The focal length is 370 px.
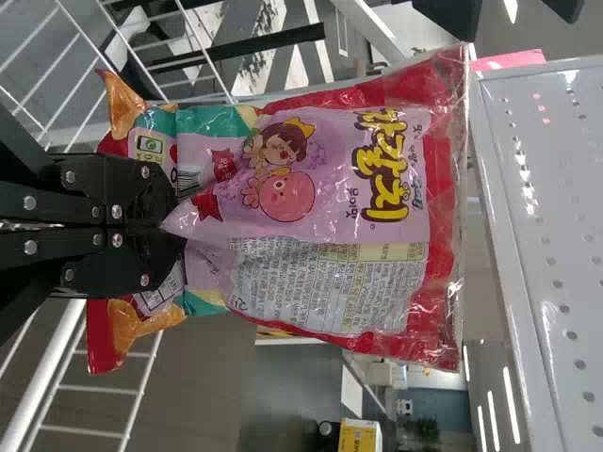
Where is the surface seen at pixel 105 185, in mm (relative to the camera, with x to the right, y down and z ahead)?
(-70, -13, 130)

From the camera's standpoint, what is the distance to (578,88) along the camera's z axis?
1.029 ft

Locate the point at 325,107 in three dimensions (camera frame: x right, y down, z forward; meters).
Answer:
(0.011, -0.062, 0.198)

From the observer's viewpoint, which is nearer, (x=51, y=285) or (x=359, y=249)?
(x=51, y=285)

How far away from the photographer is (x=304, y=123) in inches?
7.05

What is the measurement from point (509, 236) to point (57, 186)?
261mm

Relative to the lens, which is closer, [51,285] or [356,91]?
[51,285]

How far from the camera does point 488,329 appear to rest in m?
1.656

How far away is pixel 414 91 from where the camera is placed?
19.6cm

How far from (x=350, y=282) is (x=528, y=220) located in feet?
0.533

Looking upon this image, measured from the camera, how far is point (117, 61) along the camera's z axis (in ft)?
5.210

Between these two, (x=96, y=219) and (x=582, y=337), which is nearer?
(x=96, y=219)

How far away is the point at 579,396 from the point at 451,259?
105mm

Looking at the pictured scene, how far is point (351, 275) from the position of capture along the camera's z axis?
17.3 cm

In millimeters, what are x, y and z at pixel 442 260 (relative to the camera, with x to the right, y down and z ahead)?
(68, 18, 186)

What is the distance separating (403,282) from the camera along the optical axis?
182 millimetres

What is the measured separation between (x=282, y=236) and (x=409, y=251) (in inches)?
2.42

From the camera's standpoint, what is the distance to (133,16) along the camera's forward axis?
1.665 metres

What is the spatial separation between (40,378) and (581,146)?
1.501ft

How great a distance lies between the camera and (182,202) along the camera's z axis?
0.555 feet

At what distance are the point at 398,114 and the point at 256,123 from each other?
7.3 cm
